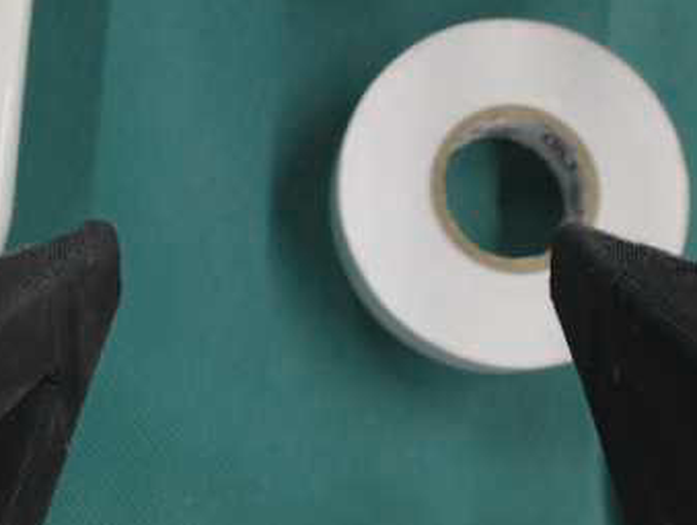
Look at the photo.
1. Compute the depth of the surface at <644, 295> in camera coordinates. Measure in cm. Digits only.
12.9
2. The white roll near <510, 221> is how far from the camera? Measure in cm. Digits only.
29.5
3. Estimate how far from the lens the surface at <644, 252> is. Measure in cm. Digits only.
14.5
